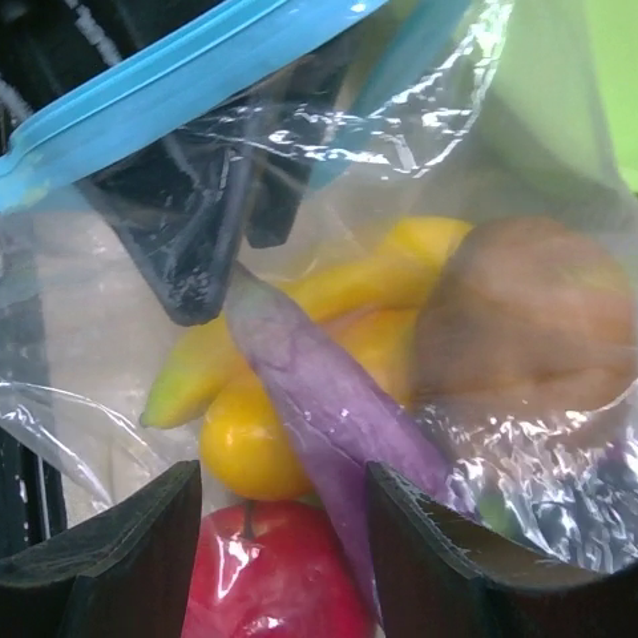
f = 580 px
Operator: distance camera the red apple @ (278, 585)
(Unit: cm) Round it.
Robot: 17 cm.
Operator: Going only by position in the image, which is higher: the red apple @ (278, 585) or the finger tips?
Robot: The finger tips.
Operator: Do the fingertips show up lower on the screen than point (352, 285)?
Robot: Yes.
